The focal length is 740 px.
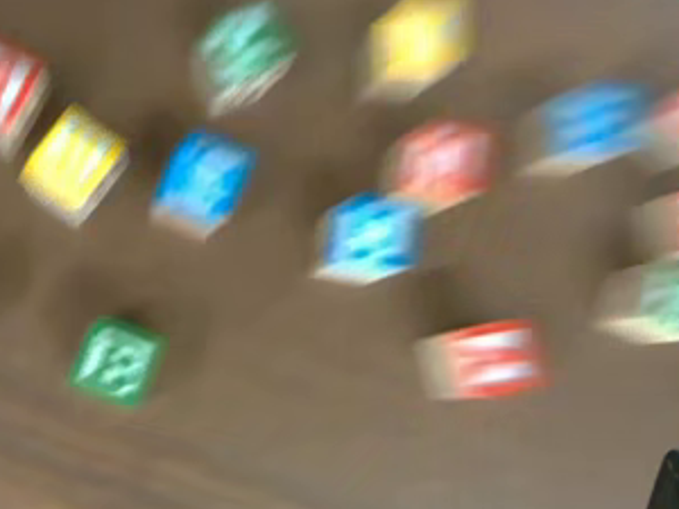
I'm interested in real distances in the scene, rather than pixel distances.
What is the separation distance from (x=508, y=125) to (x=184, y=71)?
16.5 centimetres

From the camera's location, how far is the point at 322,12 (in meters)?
0.372

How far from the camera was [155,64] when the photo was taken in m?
0.347

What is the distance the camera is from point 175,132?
0.344 metres

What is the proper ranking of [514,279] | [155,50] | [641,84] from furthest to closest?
1. [641,84]
2. [514,279]
3. [155,50]

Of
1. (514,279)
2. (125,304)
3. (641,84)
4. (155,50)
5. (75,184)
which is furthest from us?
(641,84)

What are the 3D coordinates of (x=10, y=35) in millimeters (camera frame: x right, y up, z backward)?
(-157, 105, -333)

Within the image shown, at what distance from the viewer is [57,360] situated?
31.5 centimetres

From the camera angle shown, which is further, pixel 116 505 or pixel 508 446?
pixel 508 446

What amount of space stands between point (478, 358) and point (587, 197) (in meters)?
0.114

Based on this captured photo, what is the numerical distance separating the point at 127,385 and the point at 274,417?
0.074 m

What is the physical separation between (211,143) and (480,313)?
153 mm

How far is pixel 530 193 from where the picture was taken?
38.2 centimetres

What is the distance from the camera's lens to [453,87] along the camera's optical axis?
383 mm

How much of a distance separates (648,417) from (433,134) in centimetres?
17.5

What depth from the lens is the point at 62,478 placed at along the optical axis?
1.011 feet

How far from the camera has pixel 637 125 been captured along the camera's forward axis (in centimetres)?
37.2

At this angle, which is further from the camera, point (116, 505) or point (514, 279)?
point (514, 279)

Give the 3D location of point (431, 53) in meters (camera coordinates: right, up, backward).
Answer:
(0.042, 0.095, -0.354)

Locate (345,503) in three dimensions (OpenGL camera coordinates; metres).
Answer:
(0.002, -0.113, -0.336)

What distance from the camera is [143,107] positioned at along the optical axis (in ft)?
1.123

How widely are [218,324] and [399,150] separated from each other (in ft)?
0.406

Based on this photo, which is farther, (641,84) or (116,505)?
(641,84)
